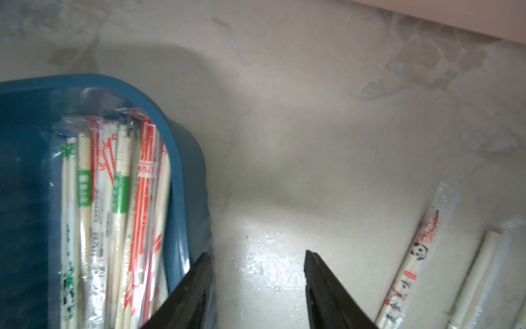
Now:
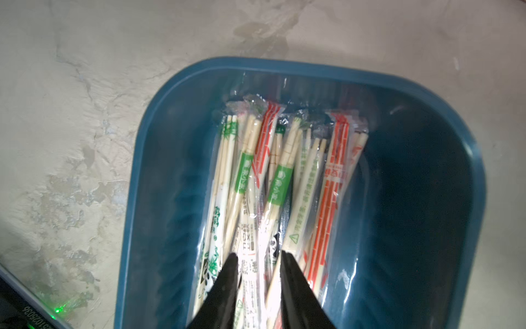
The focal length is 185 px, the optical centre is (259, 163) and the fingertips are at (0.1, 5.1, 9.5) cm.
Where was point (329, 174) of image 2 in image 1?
[140, 171]
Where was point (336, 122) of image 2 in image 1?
[142, 121]
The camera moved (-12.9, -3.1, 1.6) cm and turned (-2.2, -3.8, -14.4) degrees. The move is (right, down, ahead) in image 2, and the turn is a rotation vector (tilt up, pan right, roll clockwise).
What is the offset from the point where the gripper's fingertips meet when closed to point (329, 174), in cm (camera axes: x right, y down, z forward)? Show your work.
In image 1: (140, 171)
Lens distortion: small
With the camera's turn undone = (140, 171) rotated by (2.2, 3.8, 14.4) degrees = (159, 137)
Disparity in x = 159 - 329 = -170 px
Pixels from centre = 159 - 259 = -100 px
Depth = (focal length * move right - pixels from centre * move ahead) / disparity = (185 * (-12.9) - (-100) * 1.6) / (-170) = (-2386.5 - (-160)) / (-170) = -2226.5 / (-170) = 13.1 cm
Right of the camera = (x - centre x) * depth / focal length = (329 - 259) * 13.1 / 185 = 5.0 cm
Down from the camera = (y - centre y) * depth / focal length = (174 - 163) * 13.1 / 185 = 0.8 cm
Offset = (right, down, depth) - fingertips = (5.0, 0.8, 13.1) - (0.1, 5.1, 9.5) = (4.9, -4.3, 3.6) cm
Is that point where the fingertips would close? no
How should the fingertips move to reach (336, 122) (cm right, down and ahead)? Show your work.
In image 1: (142, 121)
Lens distortion: small
With the camera's turn undone = (142, 121) rotated by (2.2, 3.8, 14.4) degrees = (172, 89)
Disparity in x = 172 - 336 = -164 px
Pixels from centre = 172 - 259 = -87 px
Depth = (focal length * move right - pixels from centre * move ahead) / disparity = (185 * (-12.9) - (-87) * 1.6) / (-164) = (-2386.5 - (-139.2)) / (-164) = -2247.3 / (-164) = 13.7 cm
Right of the camera ≈ 5.7 cm
Down from the camera ≈ -2.8 cm
Offset = (right, down, depth) - fingertips = (5.7, -2.8, 13.7) - (0.1, 5.1, 9.5) = (5.6, -7.9, 4.2) cm
Is that point where the fingertips would close? no
